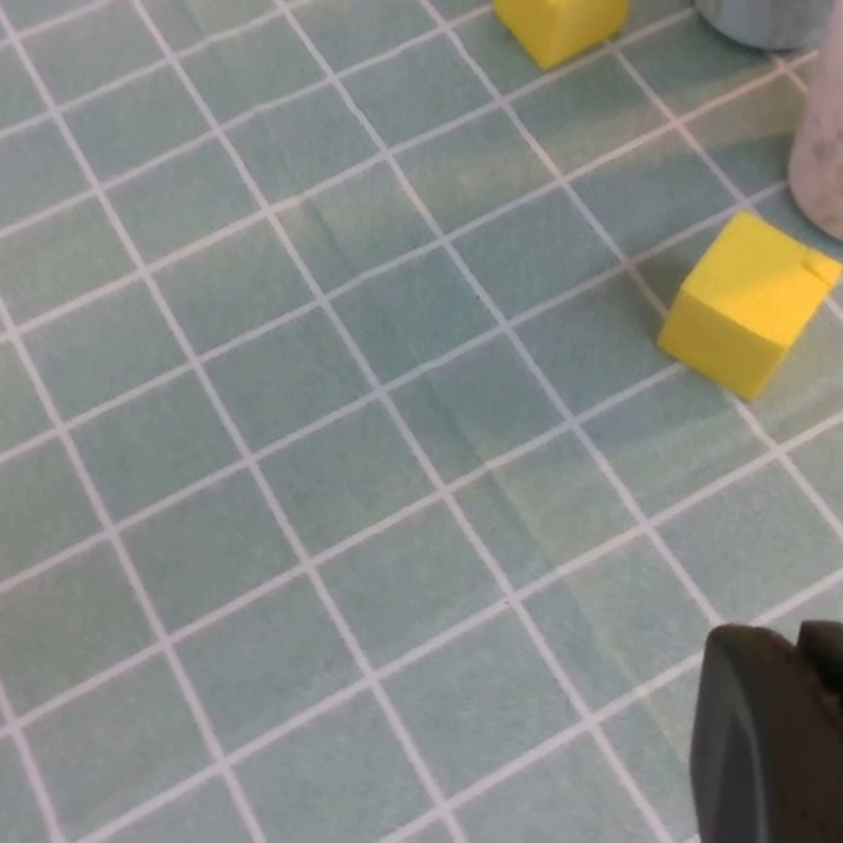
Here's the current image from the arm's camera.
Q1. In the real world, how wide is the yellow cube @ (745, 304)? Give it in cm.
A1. Just about 3.6 cm.

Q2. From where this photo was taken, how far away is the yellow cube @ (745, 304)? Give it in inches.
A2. Approximately 12.3 in.

